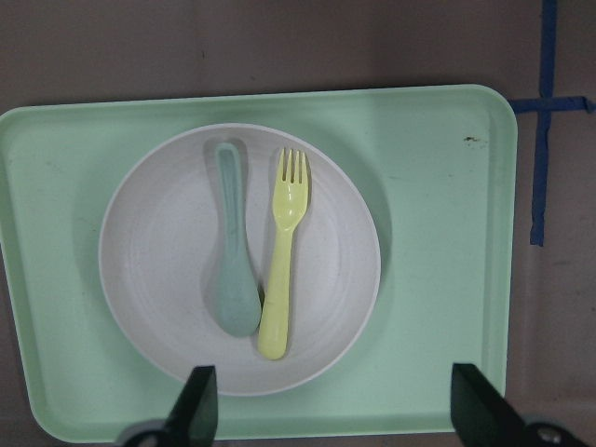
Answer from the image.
Operator: Suppose a robot must pull the plate located at (160, 239), not push it, so it ends up further off-centre in the image. Which side of the plate located at (160, 239) should the gripper hold, right or left?
Robot: Left
Operator: Which side border of the image, left or right, has more space between it and the plate located at (160, 239)?
Robot: Right
